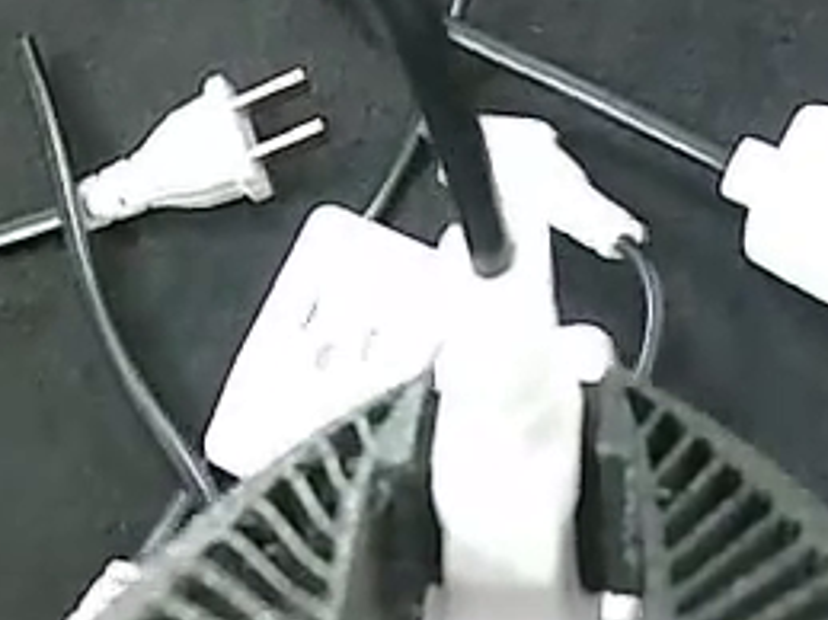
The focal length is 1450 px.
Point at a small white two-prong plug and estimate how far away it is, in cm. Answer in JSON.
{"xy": [199, 161], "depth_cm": 27.5}
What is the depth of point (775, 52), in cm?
28.2
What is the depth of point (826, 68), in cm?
27.9
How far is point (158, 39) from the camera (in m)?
0.302
